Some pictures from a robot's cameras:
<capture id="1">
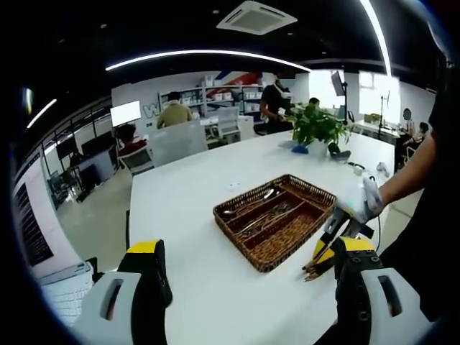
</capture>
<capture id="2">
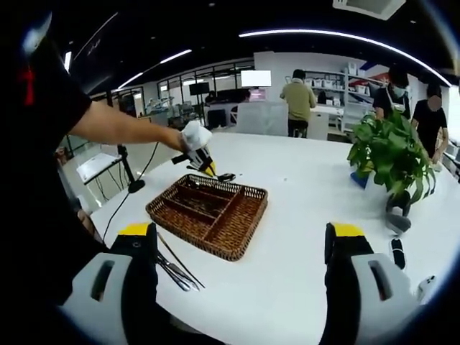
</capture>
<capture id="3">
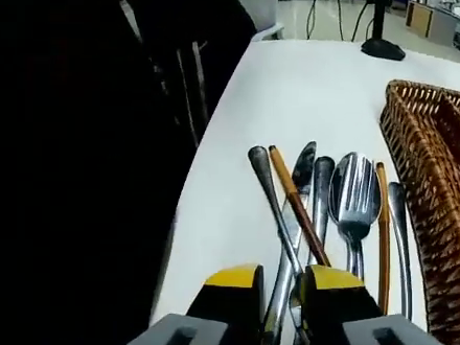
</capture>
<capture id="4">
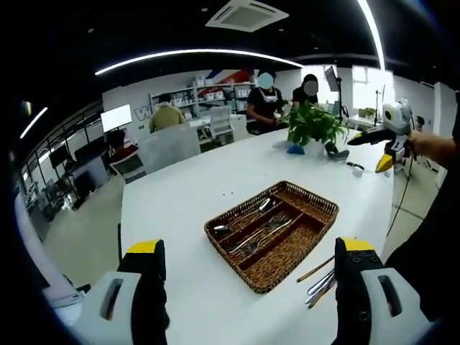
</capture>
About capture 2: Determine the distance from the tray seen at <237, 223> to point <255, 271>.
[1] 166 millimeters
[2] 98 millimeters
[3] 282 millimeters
[1] 166 millimeters
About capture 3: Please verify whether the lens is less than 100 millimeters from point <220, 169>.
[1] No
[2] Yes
[1] No
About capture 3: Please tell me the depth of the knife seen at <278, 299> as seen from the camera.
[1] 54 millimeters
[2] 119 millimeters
[2] 119 millimeters
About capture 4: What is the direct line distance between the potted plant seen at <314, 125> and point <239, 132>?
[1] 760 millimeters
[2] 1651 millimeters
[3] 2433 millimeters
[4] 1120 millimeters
[3] 2433 millimeters
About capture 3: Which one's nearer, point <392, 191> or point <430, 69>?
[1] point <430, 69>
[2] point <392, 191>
[2] point <392, 191>
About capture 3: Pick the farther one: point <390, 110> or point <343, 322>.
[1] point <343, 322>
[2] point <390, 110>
[2] point <390, 110>
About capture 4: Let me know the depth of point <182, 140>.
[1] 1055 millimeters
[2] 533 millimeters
[1] 1055 millimeters
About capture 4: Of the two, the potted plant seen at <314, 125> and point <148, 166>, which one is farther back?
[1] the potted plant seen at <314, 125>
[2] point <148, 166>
[2] point <148, 166>
